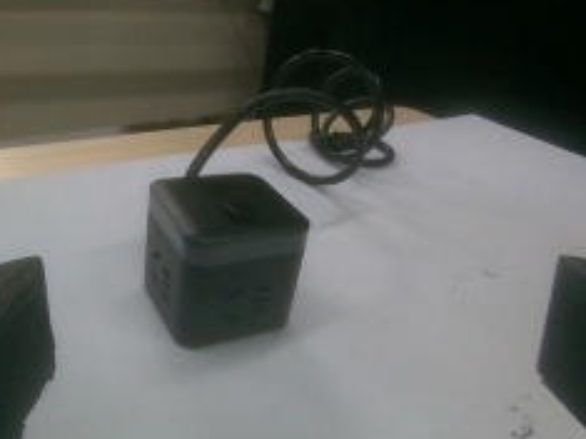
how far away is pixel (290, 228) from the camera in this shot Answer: I'd estimate 233 millimetres.
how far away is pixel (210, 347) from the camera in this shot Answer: I'd estimate 239 millimetres.
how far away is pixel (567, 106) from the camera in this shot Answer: I'd estimate 909 millimetres.
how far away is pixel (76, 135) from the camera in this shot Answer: I'd estimate 1548 millimetres.
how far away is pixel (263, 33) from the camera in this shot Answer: I'd estimate 1847 millimetres.
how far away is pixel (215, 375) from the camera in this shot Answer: I'd estimate 225 millimetres.
